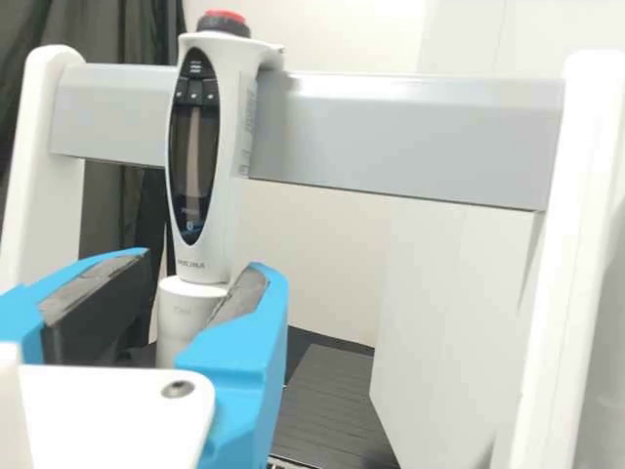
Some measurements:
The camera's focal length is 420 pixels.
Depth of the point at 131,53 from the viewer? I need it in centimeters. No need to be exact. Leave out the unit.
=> 107
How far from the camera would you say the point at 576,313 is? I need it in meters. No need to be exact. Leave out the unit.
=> 0.15
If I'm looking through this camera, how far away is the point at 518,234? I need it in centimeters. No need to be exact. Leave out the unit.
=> 25
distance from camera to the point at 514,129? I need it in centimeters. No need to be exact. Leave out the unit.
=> 16
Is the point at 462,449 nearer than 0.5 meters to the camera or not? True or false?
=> True
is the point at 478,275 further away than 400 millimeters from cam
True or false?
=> False
